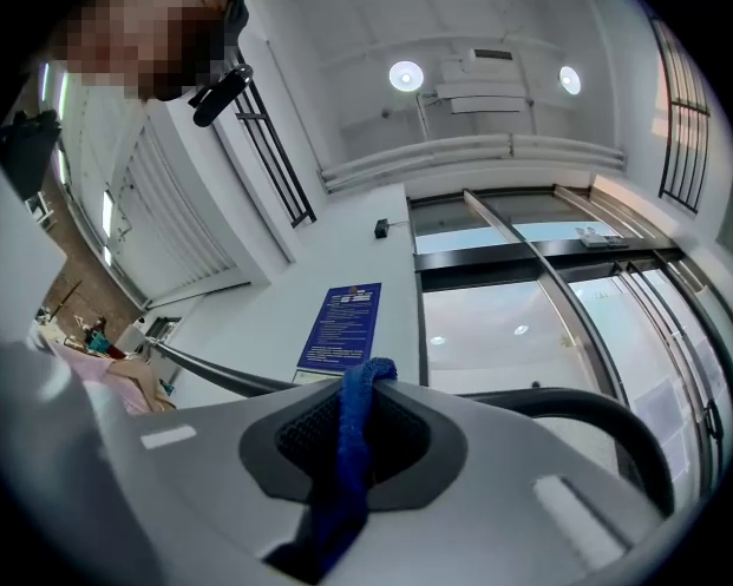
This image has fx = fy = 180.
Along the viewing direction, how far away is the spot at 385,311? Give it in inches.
Approximately 28.5in.

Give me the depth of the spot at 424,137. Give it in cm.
I'd say 232.6cm.

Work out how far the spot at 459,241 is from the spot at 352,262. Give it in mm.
Roughly 1253mm in a straight line.

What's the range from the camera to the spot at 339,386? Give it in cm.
The spot at 339,386 sits about 9.4cm away.

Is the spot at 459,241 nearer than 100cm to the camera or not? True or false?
false

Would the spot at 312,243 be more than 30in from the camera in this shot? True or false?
true

